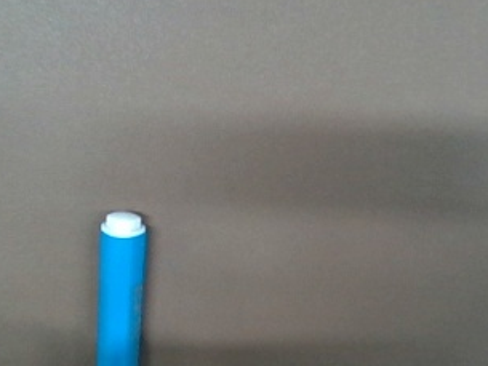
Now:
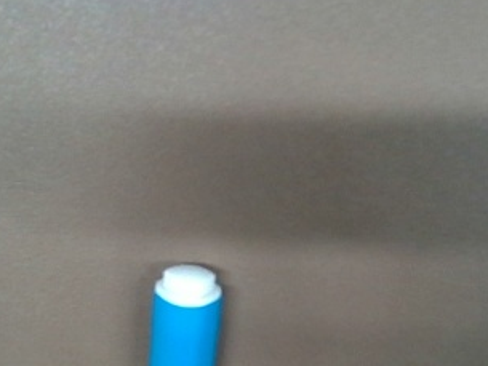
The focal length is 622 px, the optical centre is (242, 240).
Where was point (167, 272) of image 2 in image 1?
[108, 216]
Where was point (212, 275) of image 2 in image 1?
[138, 218]
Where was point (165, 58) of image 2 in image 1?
[103, 71]
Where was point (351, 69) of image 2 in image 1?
[228, 77]
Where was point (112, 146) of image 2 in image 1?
[69, 131]
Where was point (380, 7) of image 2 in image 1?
[245, 35]
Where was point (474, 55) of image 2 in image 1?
[310, 66]
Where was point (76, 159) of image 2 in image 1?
[44, 140]
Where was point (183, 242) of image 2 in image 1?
[120, 197]
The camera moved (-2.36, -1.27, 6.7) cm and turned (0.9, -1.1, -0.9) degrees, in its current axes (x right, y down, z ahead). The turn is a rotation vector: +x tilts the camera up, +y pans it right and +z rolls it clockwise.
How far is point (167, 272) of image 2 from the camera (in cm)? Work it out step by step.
Same point in image 1: (108, 216)
Lens distortion: small
With the camera's turn undone = (108, 216) rotated by (-0.9, 1.1, 0.9) degrees = (121, 224)
Parallax in y = 224 - 272 = -48 px
Pixels from centre = 224 - 240 = -16 px
Depth = (focal length * move down - pixels from centre * move ahead) / parallax = (622 * (-1.27) - (-16) * 6.7) / (-48) = (-789.94 - (-107.2)) / (-48) = -682.74 / (-48) = 14.2 cm
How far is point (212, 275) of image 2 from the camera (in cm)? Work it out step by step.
Same point in image 1: (138, 218)
Lens distortion: small
With the camera's turn undone = (138, 218) rotated by (-0.9, 1.1, 0.9) degrees = (151, 226)
Parallax in x = 151 - 212 = -61 px
Pixels from centre = 151 - 242 = -91 px
Depth = (focal length * move right - pixels from centre * move ahead) / parallax = (622 * (-2.36) - (-91) * 6.7) / (-61) = (-1467.92 - (-609.7)) / (-61) = -858.22 / (-61) = 14.1 cm
